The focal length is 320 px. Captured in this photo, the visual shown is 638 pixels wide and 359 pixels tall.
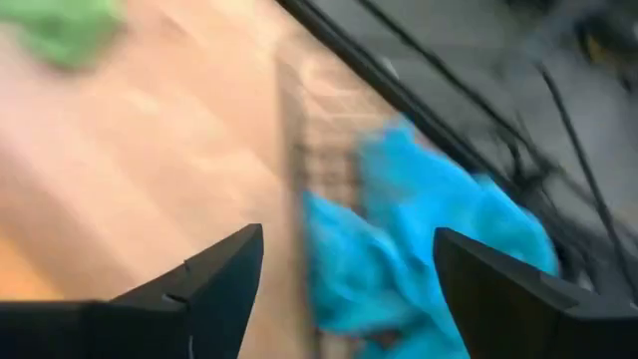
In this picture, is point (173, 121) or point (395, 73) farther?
point (395, 73)

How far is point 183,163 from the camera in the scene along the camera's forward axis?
0.913 ft

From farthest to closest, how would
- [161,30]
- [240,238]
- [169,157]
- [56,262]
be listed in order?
[161,30] > [169,157] > [56,262] > [240,238]

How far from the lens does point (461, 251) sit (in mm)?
88

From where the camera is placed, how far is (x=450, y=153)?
0.343m

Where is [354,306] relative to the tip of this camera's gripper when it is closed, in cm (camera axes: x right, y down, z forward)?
(1.2, 6.8, 11.2)

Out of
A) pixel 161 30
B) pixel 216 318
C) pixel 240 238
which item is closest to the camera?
pixel 216 318

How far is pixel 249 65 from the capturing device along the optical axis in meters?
0.335

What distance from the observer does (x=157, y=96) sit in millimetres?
299

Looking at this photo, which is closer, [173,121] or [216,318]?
[216,318]

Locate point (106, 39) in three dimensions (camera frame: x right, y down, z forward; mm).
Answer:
(-210, -137, 310)

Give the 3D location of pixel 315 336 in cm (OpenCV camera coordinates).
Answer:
(-0.5, 12.2, 25.1)

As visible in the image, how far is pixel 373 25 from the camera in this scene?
0.375 meters

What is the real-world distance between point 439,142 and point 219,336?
1.051ft

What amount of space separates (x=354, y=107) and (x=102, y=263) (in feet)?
0.869

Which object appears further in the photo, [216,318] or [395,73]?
[395,73]

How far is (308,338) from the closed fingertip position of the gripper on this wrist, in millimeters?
176

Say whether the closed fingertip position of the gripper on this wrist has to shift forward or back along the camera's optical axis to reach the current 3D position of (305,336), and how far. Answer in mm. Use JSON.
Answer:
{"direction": "forward", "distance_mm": 140}

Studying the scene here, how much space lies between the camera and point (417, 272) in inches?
8.57

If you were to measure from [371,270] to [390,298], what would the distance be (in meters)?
0.023

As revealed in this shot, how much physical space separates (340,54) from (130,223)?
0.893 feet

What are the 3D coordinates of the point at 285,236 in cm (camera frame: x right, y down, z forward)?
(-3.1, 4.8, 27.4)

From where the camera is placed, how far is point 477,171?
1.113ft

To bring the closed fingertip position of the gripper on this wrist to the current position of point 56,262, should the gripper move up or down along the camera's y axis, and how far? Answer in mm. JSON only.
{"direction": "down", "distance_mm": 41}

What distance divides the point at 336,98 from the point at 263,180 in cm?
12.4

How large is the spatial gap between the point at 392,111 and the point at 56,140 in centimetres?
31.4

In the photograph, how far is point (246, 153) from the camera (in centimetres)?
29.5
